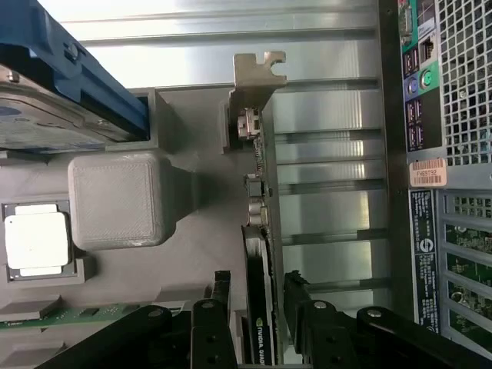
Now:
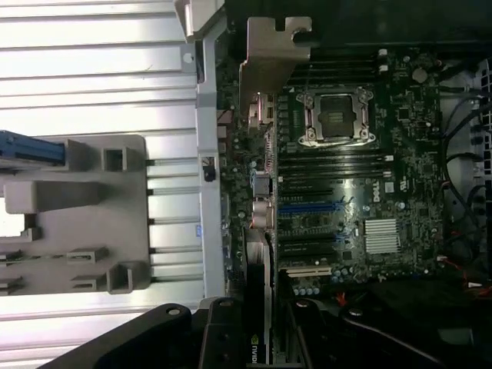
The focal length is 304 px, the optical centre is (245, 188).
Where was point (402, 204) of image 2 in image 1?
out of view
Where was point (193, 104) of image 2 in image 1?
[354, 36]
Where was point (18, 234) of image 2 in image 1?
[59, 271]
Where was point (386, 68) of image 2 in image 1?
out of view
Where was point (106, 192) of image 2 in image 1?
[209, 191]
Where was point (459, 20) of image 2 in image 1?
out of view
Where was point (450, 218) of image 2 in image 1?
out of view
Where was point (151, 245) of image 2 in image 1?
hidden
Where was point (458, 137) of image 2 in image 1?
out of view
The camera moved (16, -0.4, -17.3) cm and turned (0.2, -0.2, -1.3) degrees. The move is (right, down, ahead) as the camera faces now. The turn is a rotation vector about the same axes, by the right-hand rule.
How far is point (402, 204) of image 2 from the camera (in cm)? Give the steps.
Match in image 1: out of view, so can't triangulate
Estimated depth: about 39.2 cm
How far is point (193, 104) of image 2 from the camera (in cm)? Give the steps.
Match in image 1: (354, 36)
Lens distortion: small
Without the rotation = (354, 36) rotated by (-0.2, 0.2, 1.3) degrees = (358, 40)
Disparity in x = 358 - 193 = 165 px
Pixels from centre = 358 - 245 = 113 px
Depth = (focal length * move right - pixels from centre * move ahead) / disparity = (304 * 16 - 113 * (-17.3)) / 165 = (4864 - (-1954.9)) / 165 = 6818.9 / 165 = 41.3 cm
